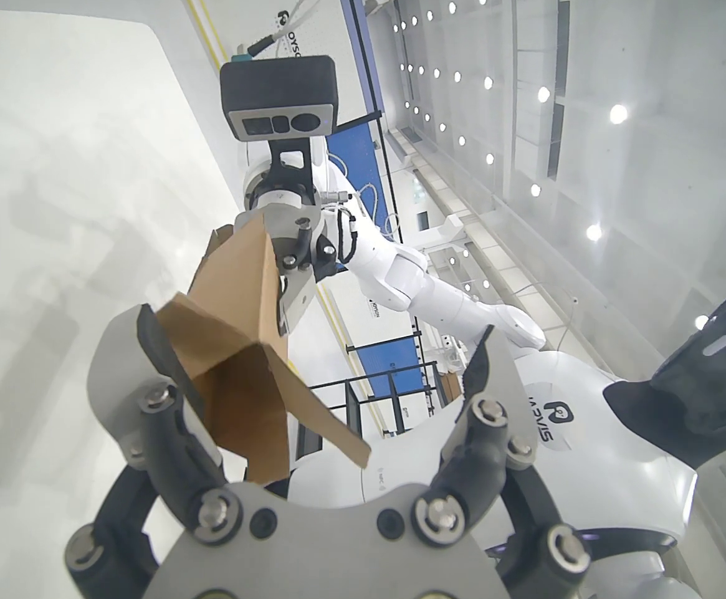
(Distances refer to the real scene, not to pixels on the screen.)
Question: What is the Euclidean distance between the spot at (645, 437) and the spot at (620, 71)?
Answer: Just about 14.7ft.

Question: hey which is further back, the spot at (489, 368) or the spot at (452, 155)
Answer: That's the spot at (452, 155).

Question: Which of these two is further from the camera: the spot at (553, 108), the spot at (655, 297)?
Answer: That would be the spot at (553, 108).

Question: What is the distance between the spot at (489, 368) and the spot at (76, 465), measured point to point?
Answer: ~1.0ft

